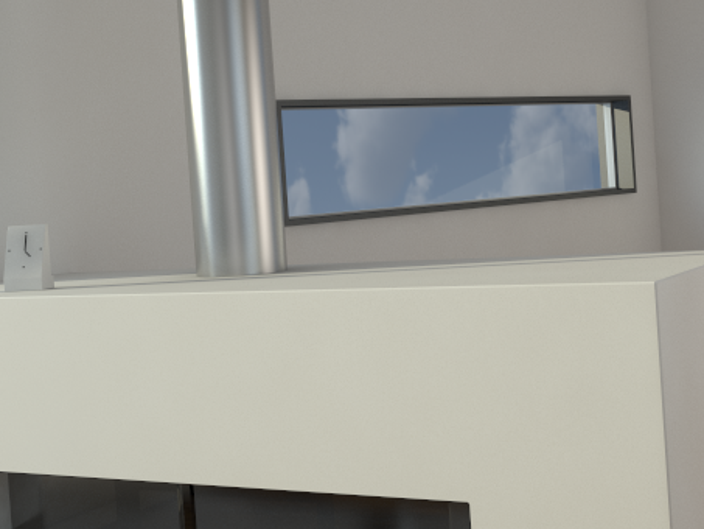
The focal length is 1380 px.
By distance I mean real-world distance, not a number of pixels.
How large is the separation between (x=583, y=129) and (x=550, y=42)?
0.47 meters

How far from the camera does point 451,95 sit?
504 cm

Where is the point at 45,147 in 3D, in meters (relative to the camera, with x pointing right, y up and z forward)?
(-0.85, 0.33, 3.78)

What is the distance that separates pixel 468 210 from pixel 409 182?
0.26 metres

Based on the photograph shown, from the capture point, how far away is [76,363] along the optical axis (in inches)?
115

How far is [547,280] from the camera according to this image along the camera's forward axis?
8.14 feet

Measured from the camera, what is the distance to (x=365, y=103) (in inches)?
185

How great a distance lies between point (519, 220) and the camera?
17.4 ft

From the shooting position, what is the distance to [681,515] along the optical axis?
240 centimetres

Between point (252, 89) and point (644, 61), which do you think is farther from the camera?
point (644, 61)

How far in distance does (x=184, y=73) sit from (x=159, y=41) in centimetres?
89

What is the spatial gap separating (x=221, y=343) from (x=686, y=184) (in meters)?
3.61

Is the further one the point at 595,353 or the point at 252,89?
the point at 252,89

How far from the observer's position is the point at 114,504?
292cm

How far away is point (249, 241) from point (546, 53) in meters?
2.58

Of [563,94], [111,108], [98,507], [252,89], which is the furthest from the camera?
[563,94]

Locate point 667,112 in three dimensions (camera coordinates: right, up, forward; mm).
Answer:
(1331, 644, 5932)

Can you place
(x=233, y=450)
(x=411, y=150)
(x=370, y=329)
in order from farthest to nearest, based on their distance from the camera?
(x=411, y=150), (x=233, y=450), (x=370, y=329)

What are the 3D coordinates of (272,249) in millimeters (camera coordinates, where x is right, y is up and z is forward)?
(-186, 35, 3226)

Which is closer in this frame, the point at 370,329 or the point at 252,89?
the point at 370,329

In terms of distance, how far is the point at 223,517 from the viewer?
2772mm

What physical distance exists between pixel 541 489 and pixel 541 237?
3.03 meters

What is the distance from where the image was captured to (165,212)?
4.09 metres
